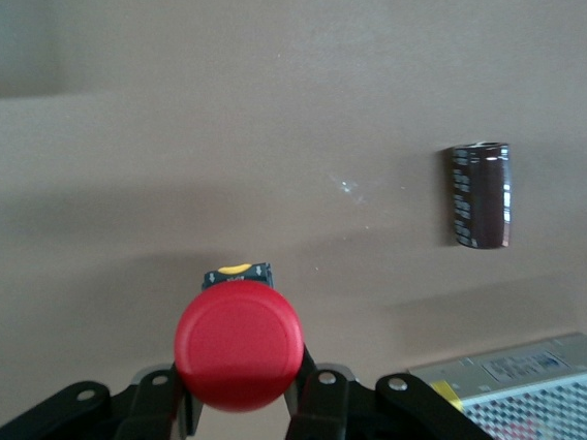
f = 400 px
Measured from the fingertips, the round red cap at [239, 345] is 5.0 centimeters away.
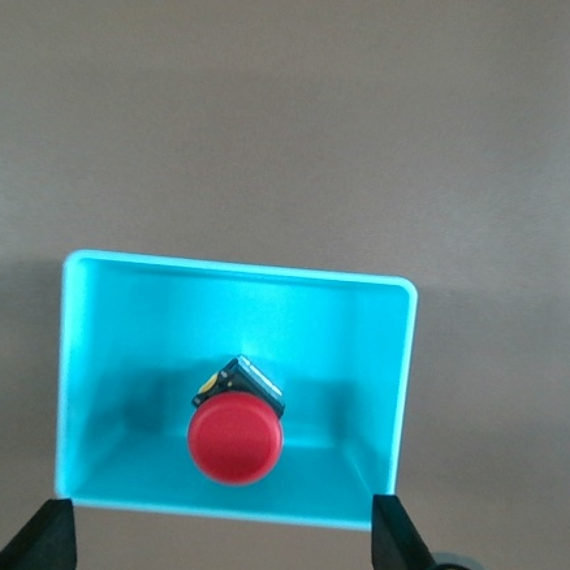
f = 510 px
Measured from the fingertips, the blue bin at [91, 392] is 10.1 centimeters away.
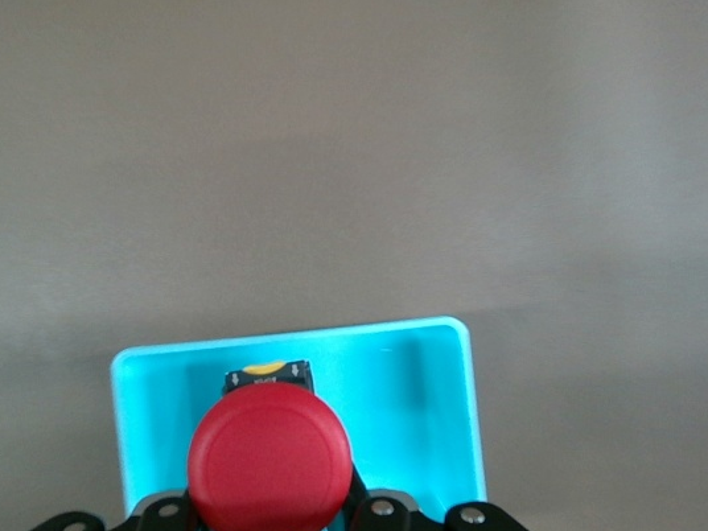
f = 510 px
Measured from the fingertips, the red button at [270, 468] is 5.0 centimeters away.
